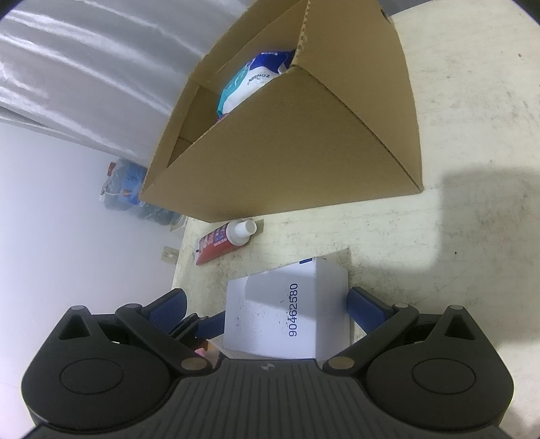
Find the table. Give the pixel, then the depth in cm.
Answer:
(472, 209), 9.8 cm

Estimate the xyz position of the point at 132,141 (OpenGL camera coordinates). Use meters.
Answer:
(-0.438, 0.281, -0.693)

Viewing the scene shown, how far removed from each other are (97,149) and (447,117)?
43.66 inches

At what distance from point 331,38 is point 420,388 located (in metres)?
0.12

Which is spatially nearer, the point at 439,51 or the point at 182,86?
the point at 439,51

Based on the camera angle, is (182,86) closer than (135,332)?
No

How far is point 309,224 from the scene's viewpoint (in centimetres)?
19.8

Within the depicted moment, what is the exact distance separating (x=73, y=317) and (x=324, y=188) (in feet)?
0.50

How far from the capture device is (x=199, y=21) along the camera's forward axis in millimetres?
325

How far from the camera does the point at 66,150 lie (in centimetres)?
83.0

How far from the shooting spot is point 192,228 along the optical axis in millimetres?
407

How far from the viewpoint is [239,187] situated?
0.18m

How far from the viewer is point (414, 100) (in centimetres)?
14.2

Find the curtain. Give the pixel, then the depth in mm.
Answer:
[84,67], 385 mm

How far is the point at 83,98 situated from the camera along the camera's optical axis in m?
0.49

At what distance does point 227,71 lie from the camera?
0.31 meters

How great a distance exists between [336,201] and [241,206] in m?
0.10

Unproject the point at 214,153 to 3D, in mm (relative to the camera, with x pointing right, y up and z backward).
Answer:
(-30, 43, -137)

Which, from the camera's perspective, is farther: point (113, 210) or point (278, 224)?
point (113, 210)
